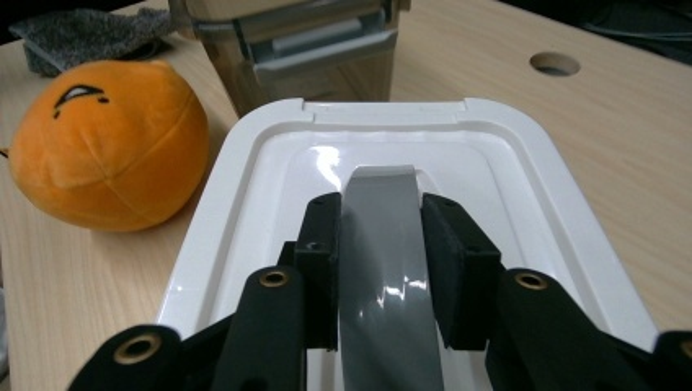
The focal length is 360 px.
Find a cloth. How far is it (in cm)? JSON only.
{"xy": [80, 36], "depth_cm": 41.2}
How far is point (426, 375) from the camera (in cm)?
7.2
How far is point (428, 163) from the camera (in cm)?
18.5
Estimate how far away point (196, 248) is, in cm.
13.7
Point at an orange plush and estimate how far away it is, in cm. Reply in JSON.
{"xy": [108, 150], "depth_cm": 20.5}
